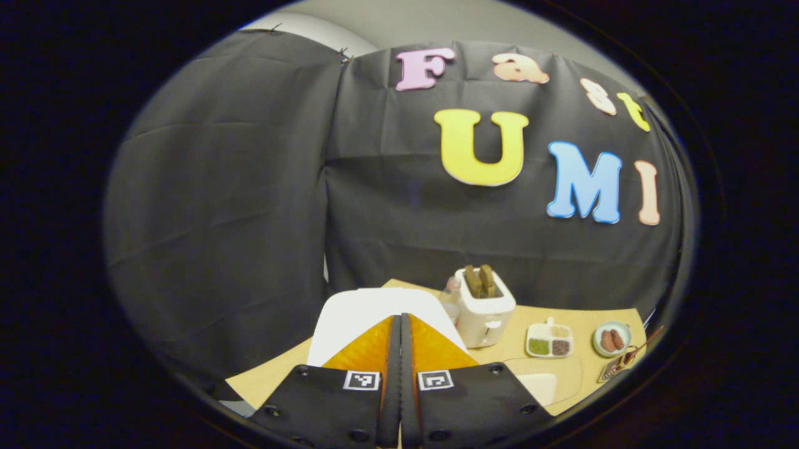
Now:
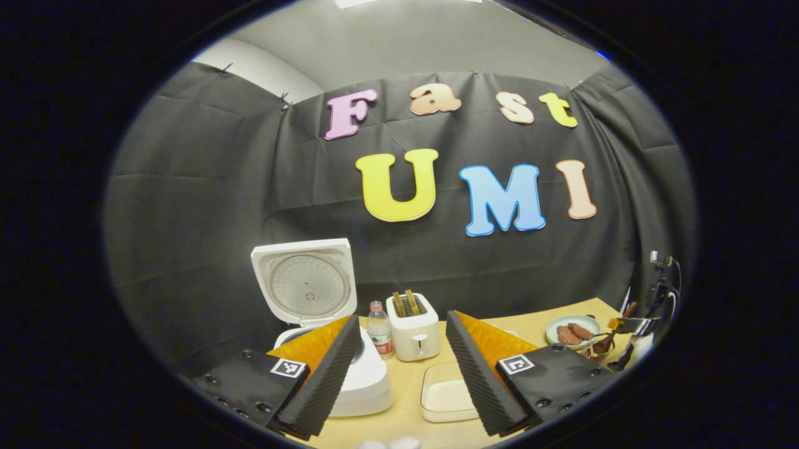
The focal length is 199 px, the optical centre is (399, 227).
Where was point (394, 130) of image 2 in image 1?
[477, 90]
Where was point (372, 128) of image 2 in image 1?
[451, 84]
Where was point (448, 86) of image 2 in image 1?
[532, 60]
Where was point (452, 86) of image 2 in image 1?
[536, 60]
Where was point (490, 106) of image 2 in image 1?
[575, 88]
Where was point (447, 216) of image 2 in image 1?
[529, 189]
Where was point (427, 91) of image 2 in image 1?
[510, 59]
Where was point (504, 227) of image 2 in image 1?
[583, 213]
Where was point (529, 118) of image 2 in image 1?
[612, 110]
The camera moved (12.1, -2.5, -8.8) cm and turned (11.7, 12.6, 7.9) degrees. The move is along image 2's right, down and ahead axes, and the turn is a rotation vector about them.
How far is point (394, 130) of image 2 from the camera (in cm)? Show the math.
In image 1: (477, 90)
Lens distortion: too large to triangulate
Estimated depth ≈ 83.7 cm
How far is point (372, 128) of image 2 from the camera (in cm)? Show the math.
In image 1: (451, 84)
Lens distortion: too large to triangulate
Estimated depth ≈ 85.9 cm
